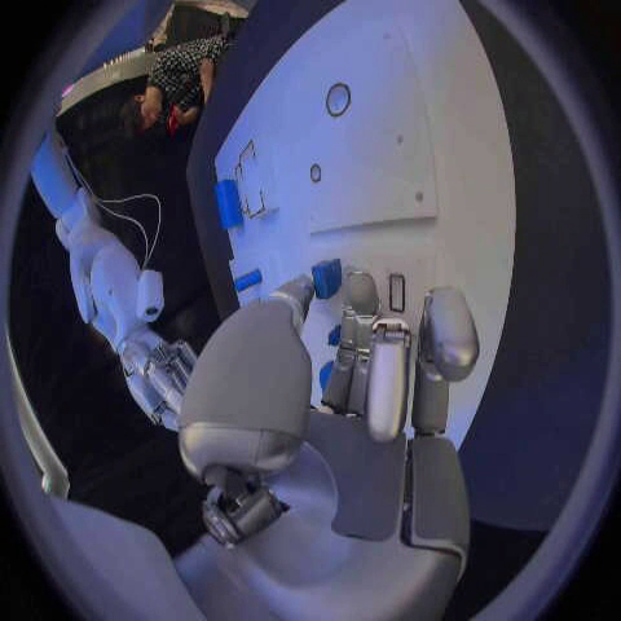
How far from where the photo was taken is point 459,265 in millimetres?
85

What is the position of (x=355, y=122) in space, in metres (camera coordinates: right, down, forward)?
(0.030, -0.106, 0.094)

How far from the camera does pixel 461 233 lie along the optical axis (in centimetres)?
7.9

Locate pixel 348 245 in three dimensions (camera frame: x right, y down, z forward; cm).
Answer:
(2.9, -4.2, 13.9)

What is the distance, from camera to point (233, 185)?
22.6cm

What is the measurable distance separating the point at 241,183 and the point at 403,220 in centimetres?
21.5

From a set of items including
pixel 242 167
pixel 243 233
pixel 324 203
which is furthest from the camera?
pixel 243 233

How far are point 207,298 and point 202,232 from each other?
67.7 cm

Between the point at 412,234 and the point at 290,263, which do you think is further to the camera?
the point at 290,263

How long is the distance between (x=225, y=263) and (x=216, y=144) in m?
0.214

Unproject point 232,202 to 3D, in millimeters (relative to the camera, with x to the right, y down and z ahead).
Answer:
(-122, -129, 229)

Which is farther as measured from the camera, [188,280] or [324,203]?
[188,280]

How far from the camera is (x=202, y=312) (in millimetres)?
1056

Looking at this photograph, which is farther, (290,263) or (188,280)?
(188,280)

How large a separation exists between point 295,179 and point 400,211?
0.342 ft

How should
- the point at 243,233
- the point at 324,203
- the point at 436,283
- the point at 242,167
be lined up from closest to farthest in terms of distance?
the point at 436,283 → the point at 324,203 → the point at 242,167 → the point at 243,233

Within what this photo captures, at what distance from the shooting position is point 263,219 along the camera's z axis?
214 millimetres

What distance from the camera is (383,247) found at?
0.118 metres

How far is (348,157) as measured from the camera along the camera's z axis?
0.108 m

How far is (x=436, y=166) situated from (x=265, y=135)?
18.0 centimetres

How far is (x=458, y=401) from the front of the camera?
110 mm

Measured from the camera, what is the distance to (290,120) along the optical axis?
131mm

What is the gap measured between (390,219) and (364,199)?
0.022 m
